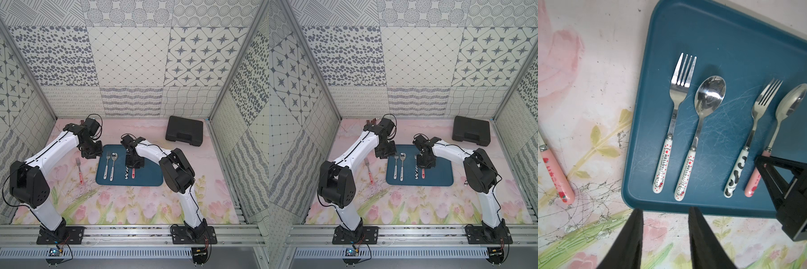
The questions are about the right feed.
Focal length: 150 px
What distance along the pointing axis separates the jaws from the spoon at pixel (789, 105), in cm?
14.2 centimeters

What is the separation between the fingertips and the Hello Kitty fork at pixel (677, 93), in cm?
13.5 centimeters

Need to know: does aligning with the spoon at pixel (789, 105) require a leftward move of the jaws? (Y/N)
N

